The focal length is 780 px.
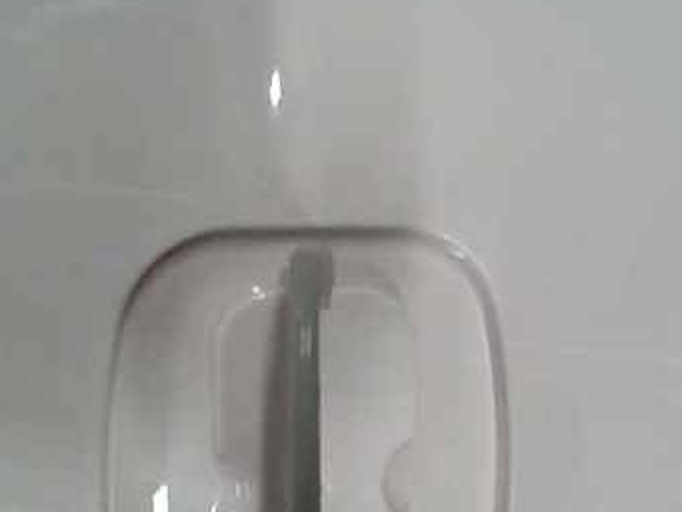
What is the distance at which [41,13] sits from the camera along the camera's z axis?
0.616 ft

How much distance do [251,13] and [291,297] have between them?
72mm

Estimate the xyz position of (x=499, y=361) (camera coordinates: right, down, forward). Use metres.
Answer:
(0.044, 0.029, 0.213)

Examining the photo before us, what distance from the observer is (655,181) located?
212mm

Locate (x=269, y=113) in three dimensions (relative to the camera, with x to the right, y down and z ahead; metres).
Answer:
(-0.018, -0.036, 0.200)

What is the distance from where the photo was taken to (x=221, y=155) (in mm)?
198

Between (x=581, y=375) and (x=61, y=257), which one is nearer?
(x=61, y=257)

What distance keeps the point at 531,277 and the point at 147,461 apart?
0.371ft

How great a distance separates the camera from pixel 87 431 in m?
0.193

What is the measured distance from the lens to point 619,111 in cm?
21.1

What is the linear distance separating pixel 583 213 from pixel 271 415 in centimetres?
10.1

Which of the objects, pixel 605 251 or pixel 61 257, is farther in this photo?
pixel 605 251

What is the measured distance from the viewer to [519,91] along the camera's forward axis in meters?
0.210

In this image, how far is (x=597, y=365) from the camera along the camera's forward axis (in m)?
0.215

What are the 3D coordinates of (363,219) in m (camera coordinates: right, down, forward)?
(0.006, -0.010, 0.207)

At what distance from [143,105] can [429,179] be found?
0.076 metres

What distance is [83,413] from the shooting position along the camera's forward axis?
0.193m

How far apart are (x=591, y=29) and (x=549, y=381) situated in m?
0.096

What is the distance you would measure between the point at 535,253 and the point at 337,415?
70 millimetres

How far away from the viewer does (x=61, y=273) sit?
193 mm
